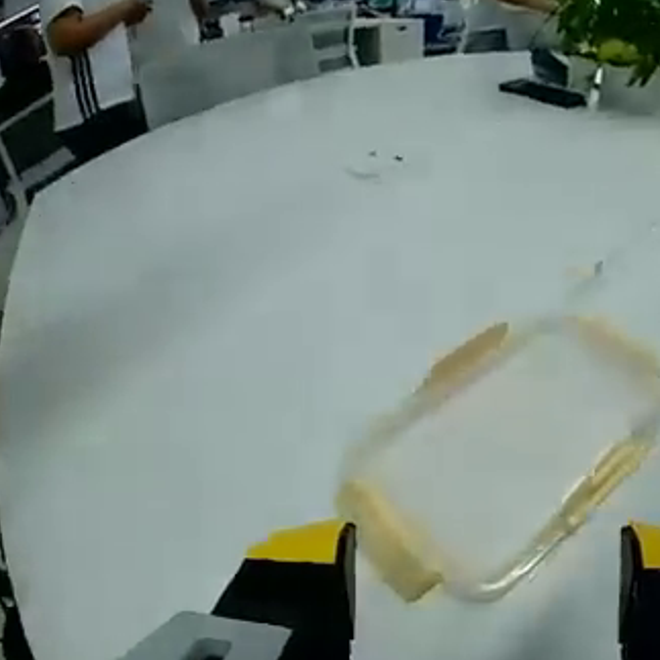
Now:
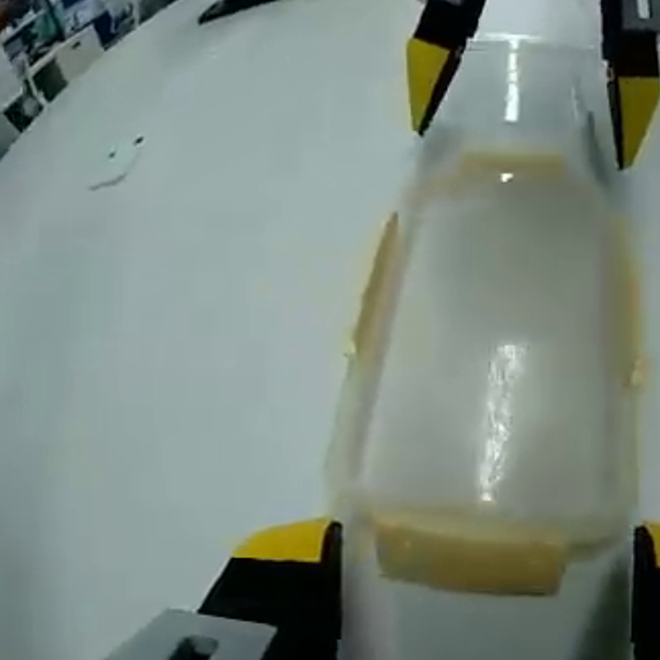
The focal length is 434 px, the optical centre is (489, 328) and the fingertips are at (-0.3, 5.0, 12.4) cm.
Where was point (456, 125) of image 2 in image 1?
[608, 287]
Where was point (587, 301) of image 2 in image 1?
[588, 456]
